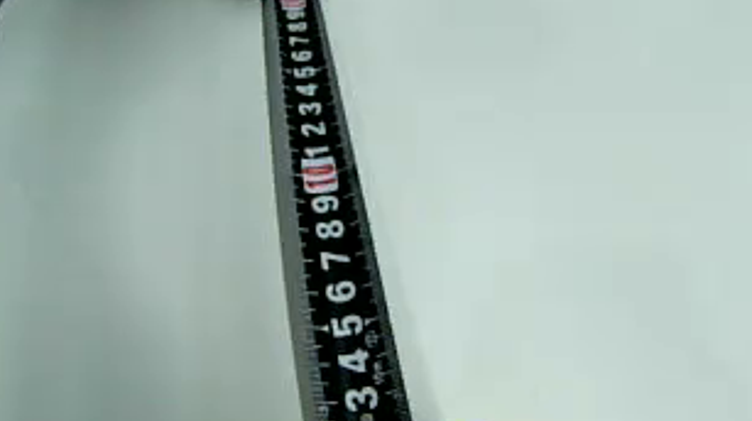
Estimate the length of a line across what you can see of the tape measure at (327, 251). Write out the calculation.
True size: about 2.6 cm
Endpoints: (285, 261), (371, 242)
Size in pixels = sqrt((371 - 285)^2 + (261 - 242)^2) = 88 px
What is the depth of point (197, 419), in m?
0.128
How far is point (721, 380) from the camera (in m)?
0.131
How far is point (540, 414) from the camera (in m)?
0.129
